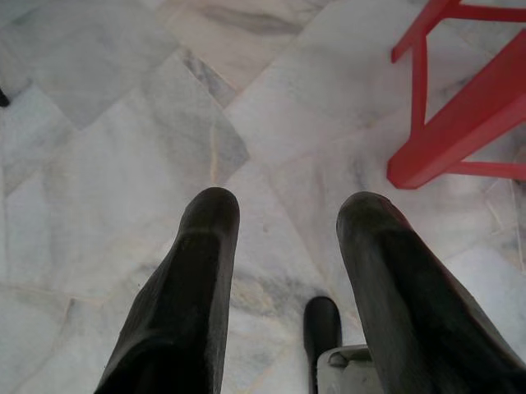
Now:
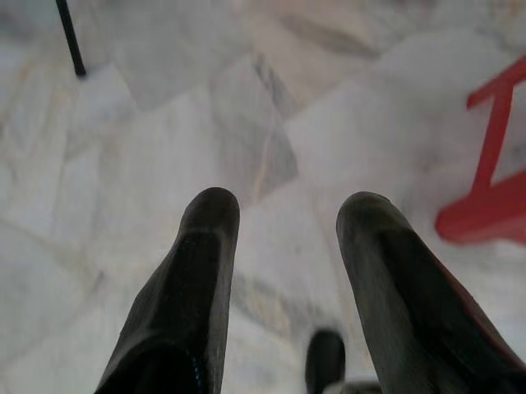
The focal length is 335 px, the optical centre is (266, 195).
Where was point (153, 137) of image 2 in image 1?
[96, 152]
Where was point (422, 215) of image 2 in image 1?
[374, 170]
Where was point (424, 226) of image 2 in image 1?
[378, 180]
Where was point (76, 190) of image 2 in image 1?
[24, 223]
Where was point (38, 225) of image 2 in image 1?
out of view
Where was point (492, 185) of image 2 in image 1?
[426, 126]
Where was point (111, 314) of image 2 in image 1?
[92, 339]
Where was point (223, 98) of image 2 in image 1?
[159, 98]
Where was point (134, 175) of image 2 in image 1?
[84, 194]
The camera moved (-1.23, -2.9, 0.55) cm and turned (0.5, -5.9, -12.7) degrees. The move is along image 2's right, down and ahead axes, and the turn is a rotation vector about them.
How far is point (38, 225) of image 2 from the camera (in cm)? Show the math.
Same point in image 1: out of view, so can't triangulate
Depth by eye ≈ 75.9 cm
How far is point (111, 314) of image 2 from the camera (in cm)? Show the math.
Same point in image 1: (92, 339)
Lens distortion: small
Without the rotation = (92, 339) rotated by (-0.5, 5.9, 12.7) degrees = (107, 299)
Disparity in y = 299 − 314 = -15 px
Pixels from centre = 299 − 195 = 104 px
Depth = (focal length × move down − pixels from centre × move ahead) ÷ disparity = (335 × (-2.9) − 104 × 0.55) ÷ (-15) = (-971.5 − 57.2) ÷ (-15) = -1028.7 ÷ (-15) = 68.6 cm
